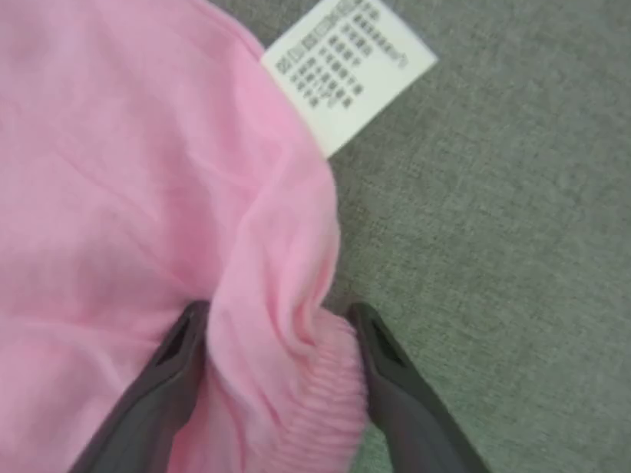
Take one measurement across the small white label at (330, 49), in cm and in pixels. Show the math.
Physical span ≈ 3.3 cm
Edge pixels: (302, 18), (382, 108)
Span in pixels = √((382 - 302)² + (108 - 18)²) = 120 px
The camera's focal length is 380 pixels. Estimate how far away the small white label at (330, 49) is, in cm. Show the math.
Depth = focal length · physical span / span in pixels = 380 · 3.3 / 120 = 10.4 cm
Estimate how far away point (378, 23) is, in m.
0.11
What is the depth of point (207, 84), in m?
0.10
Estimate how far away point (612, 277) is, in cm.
11.5
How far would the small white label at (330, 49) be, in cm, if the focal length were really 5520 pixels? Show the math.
Depth = focal length · physical span / span in pixels = 5520 · 3.3 / 120 = 151.8 cm
